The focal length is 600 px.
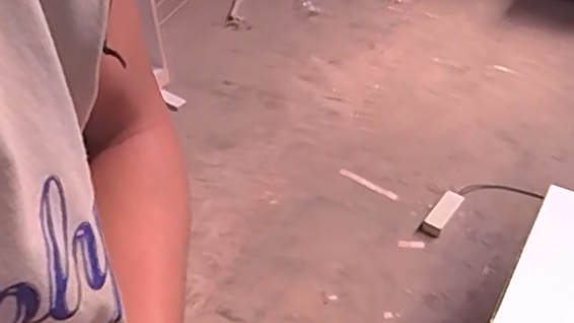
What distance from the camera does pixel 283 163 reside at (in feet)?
6.394

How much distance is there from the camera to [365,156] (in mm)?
1943

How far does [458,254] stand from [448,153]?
46.8cm

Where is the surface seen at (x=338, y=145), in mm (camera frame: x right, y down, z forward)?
(171, -52, 1991)

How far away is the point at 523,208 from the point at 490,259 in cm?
24.0

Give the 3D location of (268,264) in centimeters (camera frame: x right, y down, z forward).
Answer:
(-5.2, 28.6, 166.1)

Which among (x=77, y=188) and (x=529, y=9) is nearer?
(x=77, y=188)

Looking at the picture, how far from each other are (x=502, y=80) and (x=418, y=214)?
730 millimetres

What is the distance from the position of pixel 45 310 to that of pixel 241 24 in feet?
7.818

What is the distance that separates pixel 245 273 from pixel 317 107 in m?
0.753

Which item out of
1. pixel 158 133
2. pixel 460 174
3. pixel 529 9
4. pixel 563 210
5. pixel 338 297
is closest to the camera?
pixel 158 133

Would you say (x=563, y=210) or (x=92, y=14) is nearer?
(x=92, y=14)

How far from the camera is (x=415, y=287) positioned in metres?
1.568

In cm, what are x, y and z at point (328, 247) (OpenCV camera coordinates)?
(11.6, 24.3, 169.6)

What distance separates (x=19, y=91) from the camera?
21.0cm

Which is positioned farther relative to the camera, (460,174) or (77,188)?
(460,174)

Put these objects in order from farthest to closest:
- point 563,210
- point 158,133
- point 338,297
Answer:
point 338,297 → point 563,210 → point 158,133

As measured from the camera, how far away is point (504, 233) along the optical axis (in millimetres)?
1670

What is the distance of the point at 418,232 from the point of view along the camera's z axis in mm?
1683

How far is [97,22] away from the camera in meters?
0.252

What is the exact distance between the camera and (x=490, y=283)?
5.008ft

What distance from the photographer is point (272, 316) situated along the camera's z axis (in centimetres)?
152.8

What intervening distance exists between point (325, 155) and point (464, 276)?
0.613 metres
